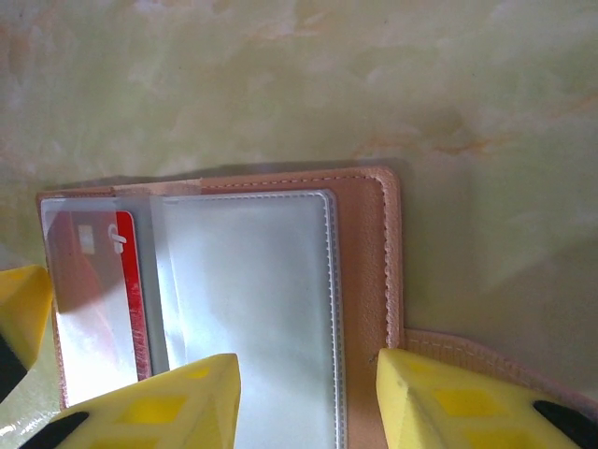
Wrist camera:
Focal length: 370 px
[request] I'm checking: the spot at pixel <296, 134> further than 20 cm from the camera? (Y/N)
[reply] N
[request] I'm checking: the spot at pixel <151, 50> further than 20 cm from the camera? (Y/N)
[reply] N
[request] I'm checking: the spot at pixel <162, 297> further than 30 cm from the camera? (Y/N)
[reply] N
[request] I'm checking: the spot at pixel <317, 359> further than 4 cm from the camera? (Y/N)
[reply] Y
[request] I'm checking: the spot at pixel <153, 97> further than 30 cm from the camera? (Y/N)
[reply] N
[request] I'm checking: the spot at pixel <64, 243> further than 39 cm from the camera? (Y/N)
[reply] N
